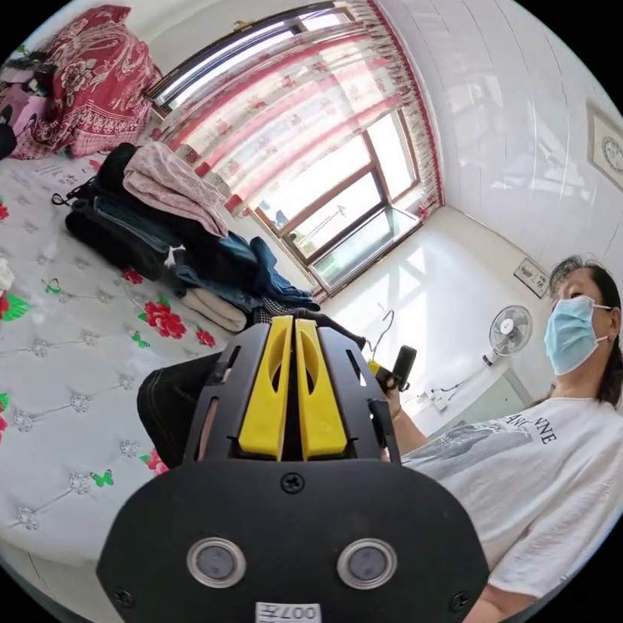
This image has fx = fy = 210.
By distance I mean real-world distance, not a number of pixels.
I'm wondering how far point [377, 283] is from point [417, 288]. 1.6 feet
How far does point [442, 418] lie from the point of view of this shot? 5.4 feet
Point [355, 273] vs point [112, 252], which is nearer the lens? Point [112, 252]
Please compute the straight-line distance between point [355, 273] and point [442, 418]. 5.9 feet
